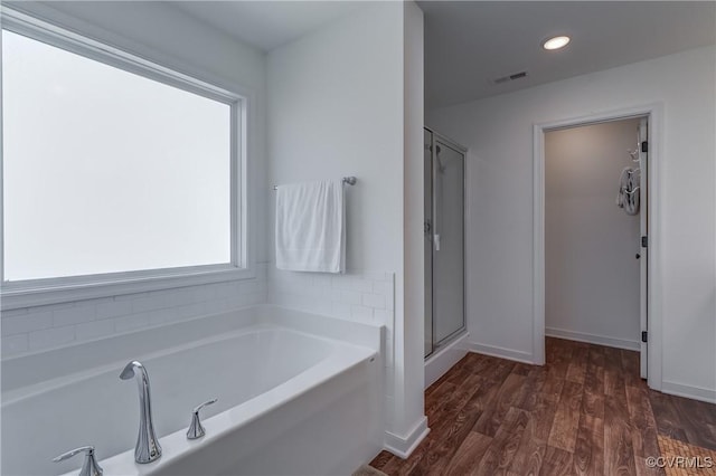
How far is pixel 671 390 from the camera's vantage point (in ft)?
7.61

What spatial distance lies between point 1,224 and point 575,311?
4.42 m

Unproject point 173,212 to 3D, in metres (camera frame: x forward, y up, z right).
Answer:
(2.01, 0.16, -1.14)

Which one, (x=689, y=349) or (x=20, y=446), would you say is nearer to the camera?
(x=20, y=446)

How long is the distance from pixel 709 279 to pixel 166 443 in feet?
10.7

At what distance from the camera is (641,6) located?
184 cm

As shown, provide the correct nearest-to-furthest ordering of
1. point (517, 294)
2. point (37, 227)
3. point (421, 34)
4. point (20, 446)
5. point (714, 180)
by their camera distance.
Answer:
point (20, 446) < point (37, 227) < point (421, 34) < point (714, 180) < point (517, 294)

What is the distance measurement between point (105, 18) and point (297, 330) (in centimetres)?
198

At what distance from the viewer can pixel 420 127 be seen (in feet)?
6.09

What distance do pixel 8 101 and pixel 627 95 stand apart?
12.4ft

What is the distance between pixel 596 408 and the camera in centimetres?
211

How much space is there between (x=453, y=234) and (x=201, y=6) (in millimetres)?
2482

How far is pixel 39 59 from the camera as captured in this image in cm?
152

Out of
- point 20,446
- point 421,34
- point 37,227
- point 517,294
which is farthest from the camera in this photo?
point 517,294

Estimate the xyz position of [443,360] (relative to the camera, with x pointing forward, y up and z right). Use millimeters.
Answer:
(2674, -1008, 704)

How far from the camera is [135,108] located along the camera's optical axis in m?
1.82

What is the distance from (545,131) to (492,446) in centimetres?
251

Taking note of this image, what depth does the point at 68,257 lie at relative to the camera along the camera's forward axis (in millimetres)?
1602

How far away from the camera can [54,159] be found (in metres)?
1.55

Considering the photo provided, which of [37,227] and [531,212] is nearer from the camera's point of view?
[37,227]

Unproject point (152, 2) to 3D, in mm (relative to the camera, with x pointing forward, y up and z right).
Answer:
(1794, 1300, -1133)

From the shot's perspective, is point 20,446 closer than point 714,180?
Yes

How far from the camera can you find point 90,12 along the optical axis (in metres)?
1.58
